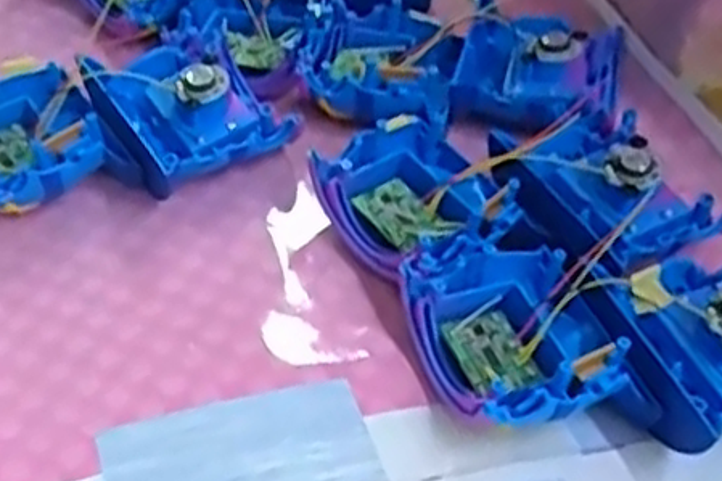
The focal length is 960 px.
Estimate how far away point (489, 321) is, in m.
0.389
